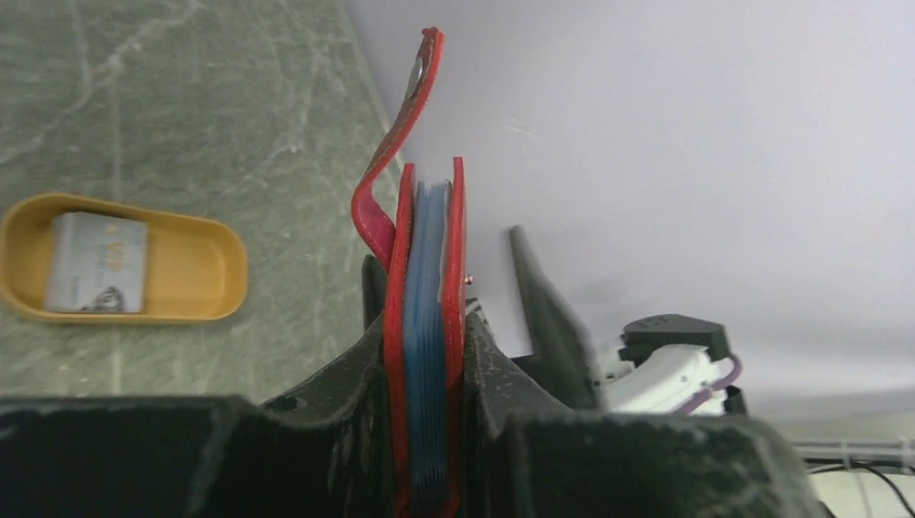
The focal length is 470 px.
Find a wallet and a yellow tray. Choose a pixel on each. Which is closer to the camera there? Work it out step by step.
Wallet: pixel (418, 242), depth: about 11.5 cm
Yellow tray: pixel (195, 290), depth: about 47.9 cm
Compare the depths: 11.5 < 47.9
Closer to the camera: wallet
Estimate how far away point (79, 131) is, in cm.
43.4
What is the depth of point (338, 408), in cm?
7.3
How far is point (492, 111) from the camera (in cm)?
73.5
